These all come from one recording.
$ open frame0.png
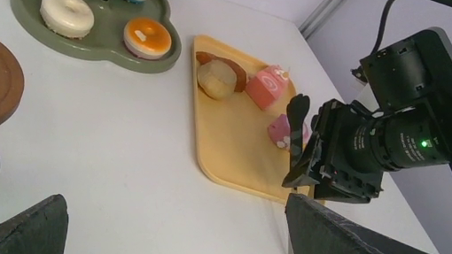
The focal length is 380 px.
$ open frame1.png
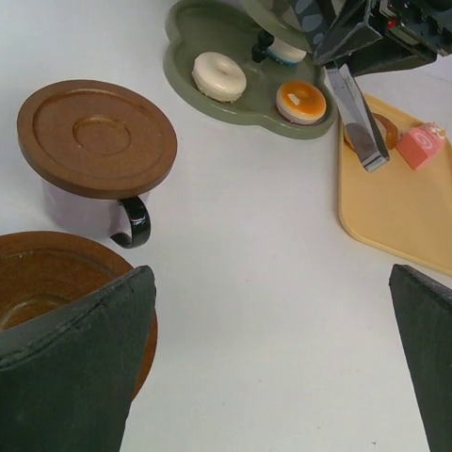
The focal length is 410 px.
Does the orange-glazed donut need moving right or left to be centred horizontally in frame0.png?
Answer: right
